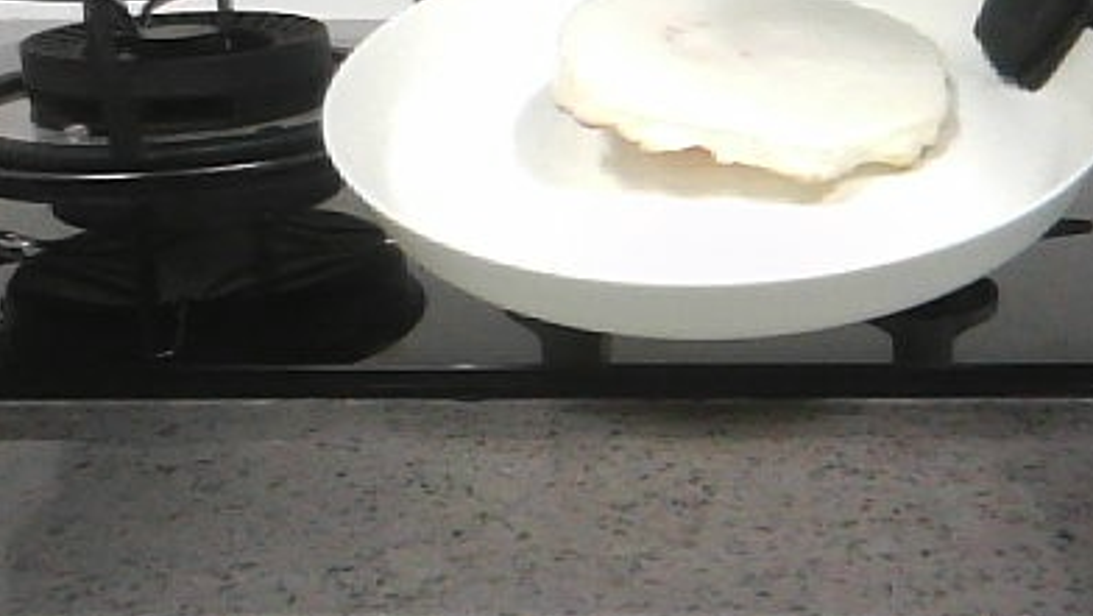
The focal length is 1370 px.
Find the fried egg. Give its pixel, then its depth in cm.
(807, 65), 53.6 cm
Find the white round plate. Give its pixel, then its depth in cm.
(720, 135), 29.7 cm
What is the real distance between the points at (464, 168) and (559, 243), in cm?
4.2
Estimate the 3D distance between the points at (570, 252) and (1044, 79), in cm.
13.1
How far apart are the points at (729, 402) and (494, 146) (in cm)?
8.8
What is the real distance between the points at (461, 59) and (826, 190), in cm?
12.0
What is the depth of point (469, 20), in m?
0.375
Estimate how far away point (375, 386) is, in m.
0.312
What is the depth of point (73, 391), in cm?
31.4
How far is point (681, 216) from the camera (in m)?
0.304
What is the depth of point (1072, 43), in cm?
33.4
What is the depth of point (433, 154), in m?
0.334
